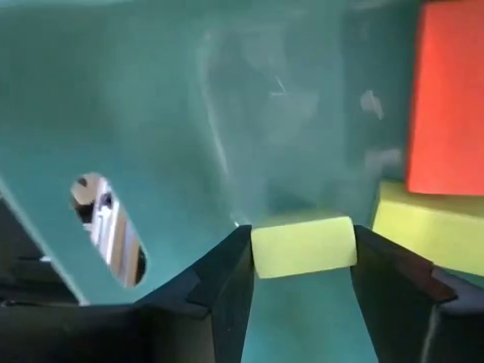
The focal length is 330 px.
Carrying the longer yellow-green block at (465, 237) to the small yellow-green block at (304, 245) means a horizontal move to the left in the frame.
In image terms, the vertical direction the small yellow-green block at (304, 245) must move to reach the red block at (470, 96) is up.
In order to be centred horizontally, the red block at (470, 96) would have to be shifted to the left.
In image terms, the vertical direction the red block at (470, 96) must move to reach the longer yellow-green block at (465, 237) is down.
